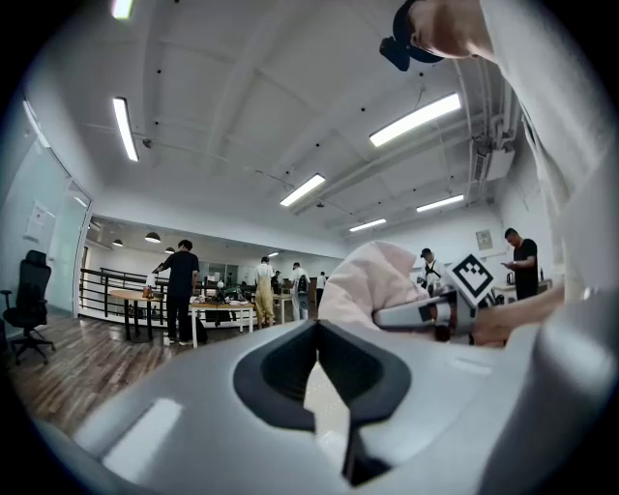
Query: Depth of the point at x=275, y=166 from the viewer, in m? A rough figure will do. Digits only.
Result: 2.95
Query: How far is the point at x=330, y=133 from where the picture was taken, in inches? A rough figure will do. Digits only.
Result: 86
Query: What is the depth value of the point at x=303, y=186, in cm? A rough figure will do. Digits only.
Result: 241
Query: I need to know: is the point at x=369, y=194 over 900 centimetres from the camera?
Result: No.
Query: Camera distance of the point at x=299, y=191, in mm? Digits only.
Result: 2555
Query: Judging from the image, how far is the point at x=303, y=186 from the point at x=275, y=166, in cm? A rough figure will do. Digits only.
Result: 113
